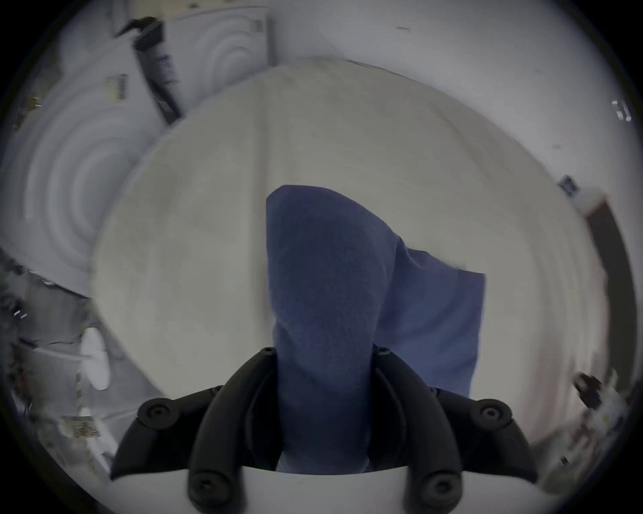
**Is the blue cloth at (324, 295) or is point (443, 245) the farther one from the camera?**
Point (443, 245).

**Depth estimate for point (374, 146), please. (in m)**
0.258 m, roughly.

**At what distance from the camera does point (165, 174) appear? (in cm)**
Roughly 22.7 cm from the viewpoint.

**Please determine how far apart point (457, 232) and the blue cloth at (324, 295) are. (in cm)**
Roughly 22.0 cm in a straight line.

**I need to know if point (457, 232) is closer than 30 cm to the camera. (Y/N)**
Y

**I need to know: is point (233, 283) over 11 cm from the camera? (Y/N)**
Y

